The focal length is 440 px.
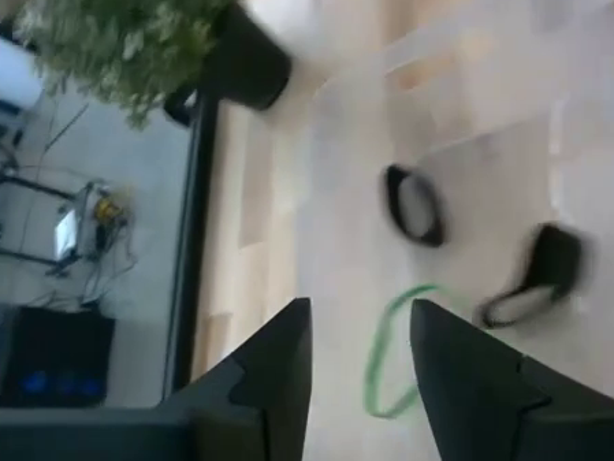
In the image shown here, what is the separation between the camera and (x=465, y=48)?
0.899 feet

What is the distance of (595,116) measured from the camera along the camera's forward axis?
0.681 ft

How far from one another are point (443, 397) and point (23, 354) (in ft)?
8.493

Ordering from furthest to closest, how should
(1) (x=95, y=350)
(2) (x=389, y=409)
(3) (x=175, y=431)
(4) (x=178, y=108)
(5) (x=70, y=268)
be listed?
1. (5) (x=70, y=268)
2. (1) (x=95, y=350)
3. (4) (x=178, y=108)
4. (2) (x=389, y=409)
5. (3) (x=175, y=431)

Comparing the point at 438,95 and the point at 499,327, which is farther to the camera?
the point at 438,95

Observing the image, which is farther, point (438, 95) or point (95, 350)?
point (95, 350)

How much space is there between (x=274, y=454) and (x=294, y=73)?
381 mm

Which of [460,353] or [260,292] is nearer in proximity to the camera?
[460,353]

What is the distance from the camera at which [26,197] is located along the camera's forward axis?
393.2 cm

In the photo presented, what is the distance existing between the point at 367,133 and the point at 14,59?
16.981 ft

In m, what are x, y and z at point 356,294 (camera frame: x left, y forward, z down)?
(-0.032, 0.283, 0.041)

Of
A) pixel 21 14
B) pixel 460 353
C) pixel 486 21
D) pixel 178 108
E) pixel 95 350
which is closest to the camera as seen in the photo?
pixel 460 353

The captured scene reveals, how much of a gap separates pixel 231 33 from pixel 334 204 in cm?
15.8

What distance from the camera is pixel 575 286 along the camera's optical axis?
0.610 feet

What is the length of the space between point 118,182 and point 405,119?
3079mm

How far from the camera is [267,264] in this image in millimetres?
357

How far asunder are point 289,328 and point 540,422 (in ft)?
0.154

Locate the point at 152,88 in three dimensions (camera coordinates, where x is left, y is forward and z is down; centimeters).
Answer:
(10.7, 31.3, -9.9)

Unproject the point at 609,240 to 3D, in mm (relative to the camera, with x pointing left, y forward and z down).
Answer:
(-133, 189, 4)

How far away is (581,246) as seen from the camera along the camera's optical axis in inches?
7.39

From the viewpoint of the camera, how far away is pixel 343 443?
25.8cm

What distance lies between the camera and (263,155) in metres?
0.404

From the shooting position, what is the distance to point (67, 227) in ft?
10.189
